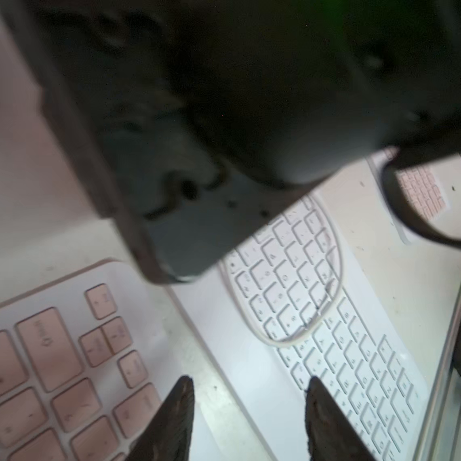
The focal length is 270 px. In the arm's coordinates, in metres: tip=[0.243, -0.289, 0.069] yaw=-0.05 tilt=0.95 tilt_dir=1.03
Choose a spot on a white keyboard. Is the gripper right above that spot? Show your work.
White keyboard: pixel (341, 356)
Going straight down, the gripper lands at: (188, 375)
Offset right in the picture ≈ 0.116 m
Offset up in the picture ≈ 0.005 m
Picture right, in the arm's axes = (cos(yaw), sin(yaw)) = (cos(-0.05), sin(-0.05)) = (0.999, -0.050)
Picture up, in the arm's axes = (-sin(yaw), cos(yaw)) = (0.050, 0.999)
Move = offset right · picture right + offset up · picture up = 0.116 · (0.999, -0.050) + 0.005 · (0.050, 0.999) = (0.116, -0.001) m
Target = tip + move = (0.243, -0.289) + (0.116, -0.001) = (0.359, -0.290) m
Distance to move = √(0.116² + (-0.001)²) = 0.116 m
Lined up (within 0.02 m)? 0.116 ≥ 0.02, so no
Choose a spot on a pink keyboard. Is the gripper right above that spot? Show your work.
Pink keyboard: pixel (4, 398)
Going straight down, the gripper lands at: (188, 375)
Offset right in the picture ≈ -0.073 m
Offset up in the picture ≈ -0.004 m
Picture right, in the arm's axes = (cos(yaw), sin(yaw)) = (cos(-0.05), sin(-0.05)) = (0.999, -0.050)
Picture up, in the arm's axes = (-sin(yaw), cos(yaw)) = (0.050, 0.999)
Move = offset right · picture right + offset up · picture up = -0.073 · (0.999, -0.050) + (-0.004) · (0.050, 0.999) = (-0.073, 0.000) m
Target = tip + move = (0.243, -0.289) + (-0.073, 0.000) = (0.170, -0.289) m
Distance to move = √((-0.073)² + 0.000²) = 0.073 m
Lined up (within 0.02 m)? 0.073 ≥ 0.02, so no
